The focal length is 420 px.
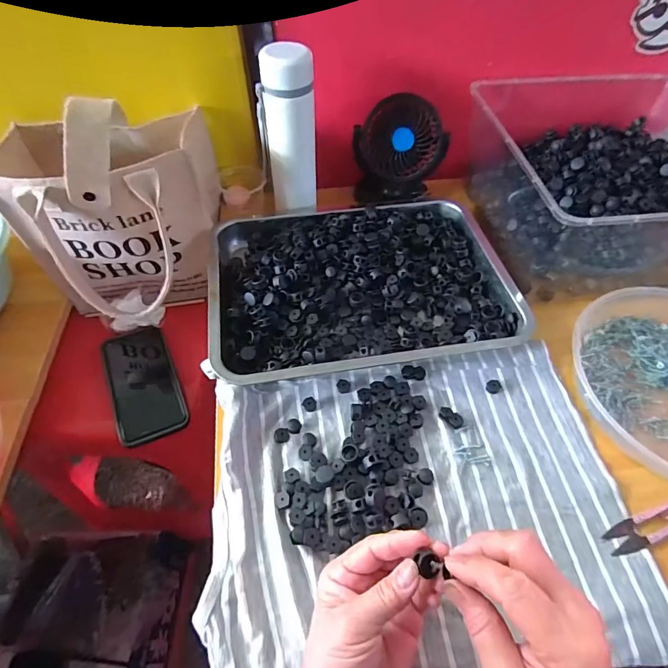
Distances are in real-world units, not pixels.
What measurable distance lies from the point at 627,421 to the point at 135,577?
67.9cm

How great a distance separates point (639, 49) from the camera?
54.3cm

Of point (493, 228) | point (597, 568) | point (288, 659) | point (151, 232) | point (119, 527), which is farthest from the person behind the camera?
point (119, 527)

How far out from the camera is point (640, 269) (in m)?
0.511

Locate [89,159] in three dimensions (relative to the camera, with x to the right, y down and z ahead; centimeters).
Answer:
(-24.4, -17.4, 41.3)

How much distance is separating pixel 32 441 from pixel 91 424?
0.249 feet

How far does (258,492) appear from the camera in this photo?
0.377 metres

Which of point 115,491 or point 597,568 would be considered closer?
point 597,568

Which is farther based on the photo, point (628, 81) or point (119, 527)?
point (119, 527)

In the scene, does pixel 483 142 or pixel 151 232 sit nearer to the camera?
pixel 151 232

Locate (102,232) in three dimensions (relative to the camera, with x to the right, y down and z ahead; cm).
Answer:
(-27.0, -11.8, 48.4)

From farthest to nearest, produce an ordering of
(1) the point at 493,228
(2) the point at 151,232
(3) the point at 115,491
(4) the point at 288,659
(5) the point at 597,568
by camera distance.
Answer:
(3) the point at 115,491 → (1) the point at 493,228 → (2) the point at 151,232 → (5) the point at 597,568 → (4) the point at 288,659

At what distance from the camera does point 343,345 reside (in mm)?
451

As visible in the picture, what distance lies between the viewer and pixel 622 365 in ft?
1.461

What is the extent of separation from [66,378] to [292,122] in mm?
461

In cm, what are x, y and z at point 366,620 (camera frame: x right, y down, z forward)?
(2.1, 18.4, 26.7)

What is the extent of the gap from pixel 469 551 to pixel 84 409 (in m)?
0.562

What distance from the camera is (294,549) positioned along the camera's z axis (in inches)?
13.63

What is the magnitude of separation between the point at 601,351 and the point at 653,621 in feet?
0.820

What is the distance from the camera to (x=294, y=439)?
0.406m

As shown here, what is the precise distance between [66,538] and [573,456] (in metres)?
0.749

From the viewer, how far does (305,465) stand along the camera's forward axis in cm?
39.0

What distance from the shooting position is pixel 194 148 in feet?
1.587
